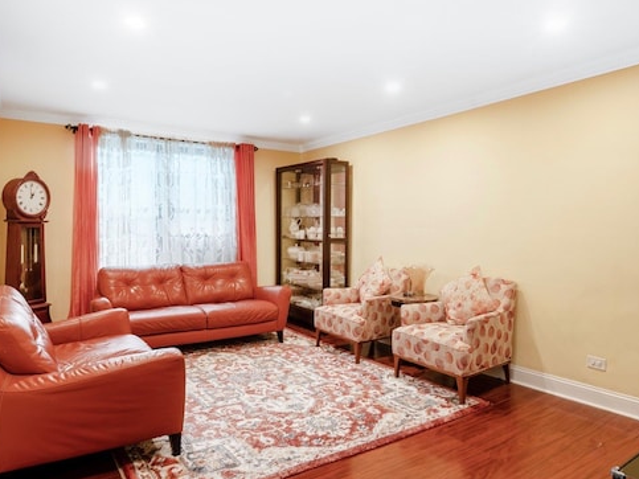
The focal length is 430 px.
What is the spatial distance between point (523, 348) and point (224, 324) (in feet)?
9.73

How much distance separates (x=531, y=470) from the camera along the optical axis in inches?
96.5

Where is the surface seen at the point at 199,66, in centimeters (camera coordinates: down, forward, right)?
(-136, 340, -95)

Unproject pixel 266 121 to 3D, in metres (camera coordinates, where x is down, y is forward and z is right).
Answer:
(-1.41, 5.15, -0.63)

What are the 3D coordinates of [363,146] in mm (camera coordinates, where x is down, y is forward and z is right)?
(-1195, 5532, 559)

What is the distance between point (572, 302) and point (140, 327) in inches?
154

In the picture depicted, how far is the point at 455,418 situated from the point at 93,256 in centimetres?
414

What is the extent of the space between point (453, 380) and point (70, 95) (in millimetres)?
4444

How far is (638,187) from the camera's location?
10.2 ft

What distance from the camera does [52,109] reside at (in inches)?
181

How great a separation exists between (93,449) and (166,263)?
3.31 metres

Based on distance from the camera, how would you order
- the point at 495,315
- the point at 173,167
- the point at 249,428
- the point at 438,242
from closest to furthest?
the point at 249,428 < the point at 495,315 < the point at 438,242 < the point at 173,167

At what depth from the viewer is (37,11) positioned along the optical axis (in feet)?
8.24

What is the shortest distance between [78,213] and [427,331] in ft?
13.0

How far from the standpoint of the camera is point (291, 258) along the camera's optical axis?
6.33 metres

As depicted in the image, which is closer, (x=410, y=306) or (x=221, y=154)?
(x=410, y=306)

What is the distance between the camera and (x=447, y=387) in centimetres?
369

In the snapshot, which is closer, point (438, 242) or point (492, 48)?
point (492, 48)

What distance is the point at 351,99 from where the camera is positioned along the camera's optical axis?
4279mm

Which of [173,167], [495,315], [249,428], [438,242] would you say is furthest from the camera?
[173,167]

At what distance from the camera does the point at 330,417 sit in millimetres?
3065

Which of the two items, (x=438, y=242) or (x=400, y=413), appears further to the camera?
(x=438, y=242)

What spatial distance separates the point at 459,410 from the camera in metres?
3.21
